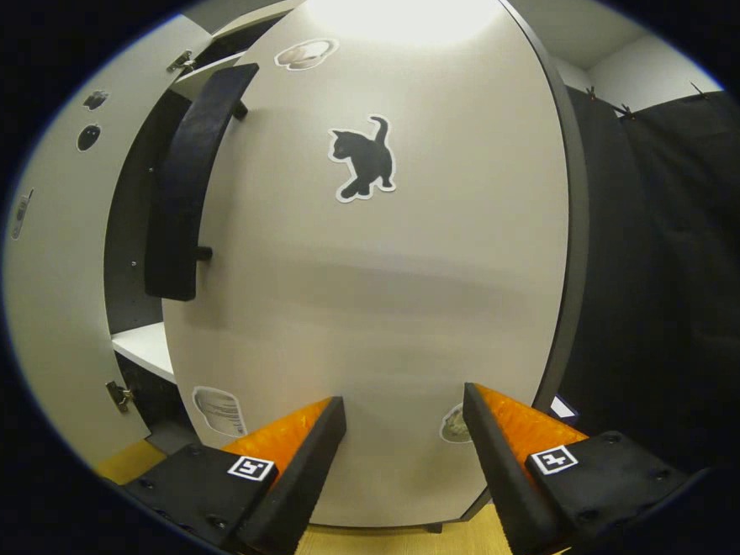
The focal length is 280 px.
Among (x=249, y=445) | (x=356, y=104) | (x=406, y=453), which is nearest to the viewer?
(x=249, y=445)

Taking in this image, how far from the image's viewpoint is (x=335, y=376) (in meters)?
0.14

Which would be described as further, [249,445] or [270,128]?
[270,128]

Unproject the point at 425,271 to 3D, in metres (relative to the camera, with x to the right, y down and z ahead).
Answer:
(0.028, -0.004, 0.133)

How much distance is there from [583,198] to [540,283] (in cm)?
7.6

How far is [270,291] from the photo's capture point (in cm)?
13.3

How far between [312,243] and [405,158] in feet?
0.23

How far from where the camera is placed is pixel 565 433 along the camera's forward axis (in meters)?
0.07

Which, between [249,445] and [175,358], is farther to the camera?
[175,358]

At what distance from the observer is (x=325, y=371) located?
0.14 metres

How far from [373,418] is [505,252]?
5.30 inches

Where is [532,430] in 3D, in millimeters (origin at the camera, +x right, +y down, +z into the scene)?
(63, 70, 76)

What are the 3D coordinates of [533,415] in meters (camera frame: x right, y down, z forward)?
(0.070, 0.070, 0.087)

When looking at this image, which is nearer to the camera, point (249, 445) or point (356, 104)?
point (249, 445)

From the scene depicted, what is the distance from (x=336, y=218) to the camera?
0.13 meters

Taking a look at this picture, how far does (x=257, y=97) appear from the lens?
0.12 metres

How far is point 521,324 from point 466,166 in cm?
10.7

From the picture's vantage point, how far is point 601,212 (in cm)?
52.3

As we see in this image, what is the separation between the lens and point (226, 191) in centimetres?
12.6

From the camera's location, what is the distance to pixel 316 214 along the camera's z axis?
0.13 m

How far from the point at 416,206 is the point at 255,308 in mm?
103

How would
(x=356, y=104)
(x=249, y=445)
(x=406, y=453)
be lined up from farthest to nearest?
(x=406, y=453)
(x=356, y=104)
(x=249, y=445)

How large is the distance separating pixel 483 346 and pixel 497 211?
87mm
